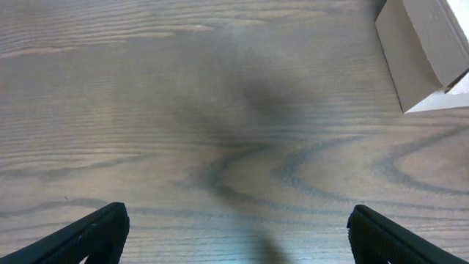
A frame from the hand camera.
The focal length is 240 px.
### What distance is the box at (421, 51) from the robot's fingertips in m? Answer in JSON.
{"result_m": 0.256}

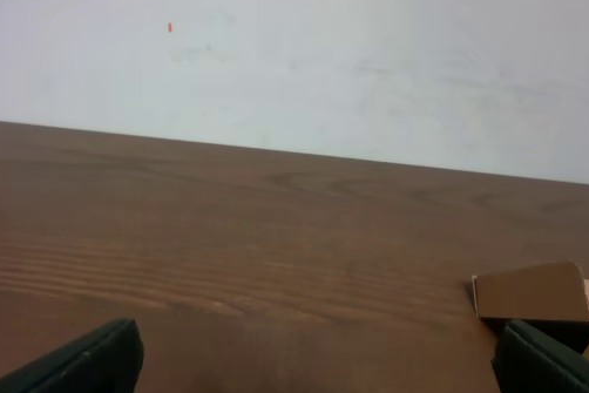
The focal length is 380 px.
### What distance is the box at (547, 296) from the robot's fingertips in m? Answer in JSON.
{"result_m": 0.237}

